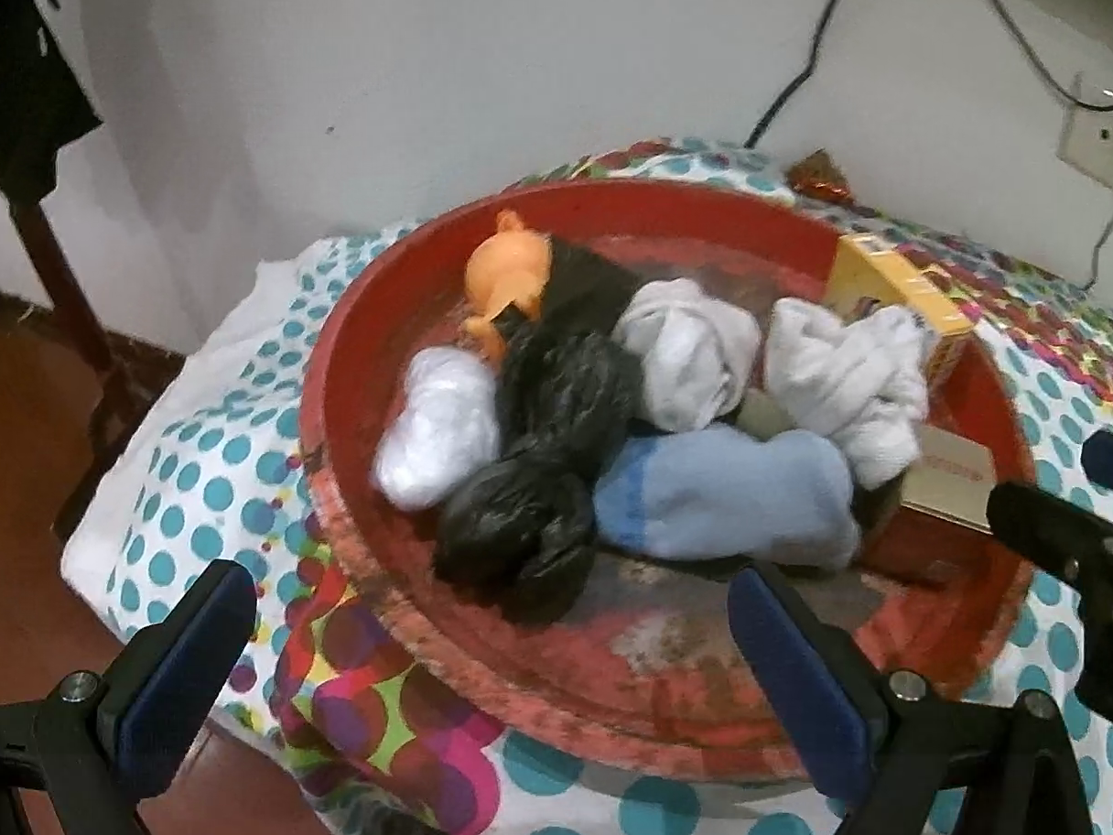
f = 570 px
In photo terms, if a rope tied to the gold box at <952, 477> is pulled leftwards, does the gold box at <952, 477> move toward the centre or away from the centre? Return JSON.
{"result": "toward the centre"}
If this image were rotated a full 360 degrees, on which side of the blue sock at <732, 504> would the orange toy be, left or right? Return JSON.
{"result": "left"}
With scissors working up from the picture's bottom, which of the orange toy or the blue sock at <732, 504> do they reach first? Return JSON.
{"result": "the blue sock"}
